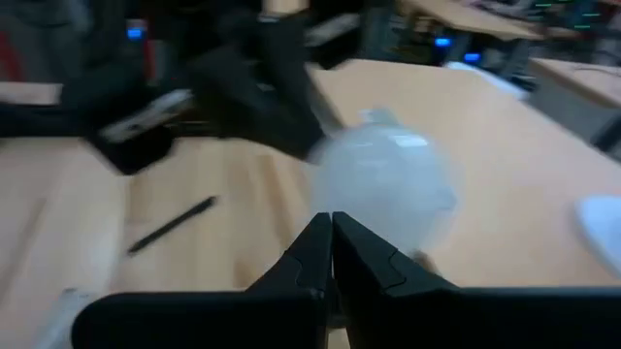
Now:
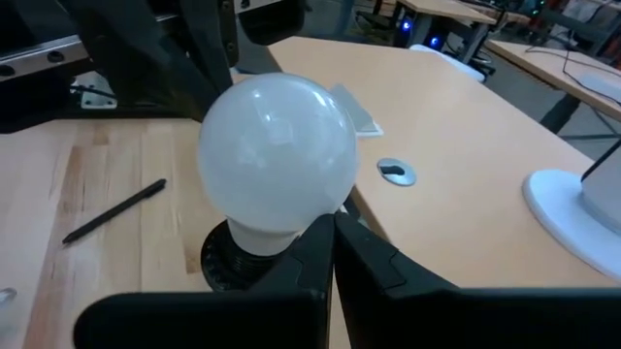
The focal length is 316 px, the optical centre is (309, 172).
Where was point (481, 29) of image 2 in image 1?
[522, 44]
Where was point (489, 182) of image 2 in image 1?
[535, 209]
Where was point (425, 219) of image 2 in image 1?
[467, 245]
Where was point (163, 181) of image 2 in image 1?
[212, 198]
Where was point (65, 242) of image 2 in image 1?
[129, 252]
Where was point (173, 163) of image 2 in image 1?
[223, 180]
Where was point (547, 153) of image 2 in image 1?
[600, 179]
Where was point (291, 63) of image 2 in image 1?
[331, 84]
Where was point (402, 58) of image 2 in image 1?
[440, 78]
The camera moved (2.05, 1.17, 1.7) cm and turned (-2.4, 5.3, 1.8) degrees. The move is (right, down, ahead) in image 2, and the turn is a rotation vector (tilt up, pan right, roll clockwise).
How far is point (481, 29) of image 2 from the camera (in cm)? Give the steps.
Match in image 1: (522, 44)
Lens distortion: small
Without the rotation = (522, 44) rotated by (2.4, -5.3, -1.8) degrees = (481, 30)
Shift in y = 30 - 29 = 1 px, too small to triangulate
Depth ≈ 271.8 cm
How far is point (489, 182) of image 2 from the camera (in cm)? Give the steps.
Match in image 1: (535, 209)
Lens distortion: small
Without the rotation = (535, 209) rotated by (2.4, -5.3, -1.8) degrees = (494, 188)
Shift in y = 188 - 182 = 6 px, too small to triangulate
Depth ≈ 62.0 cm
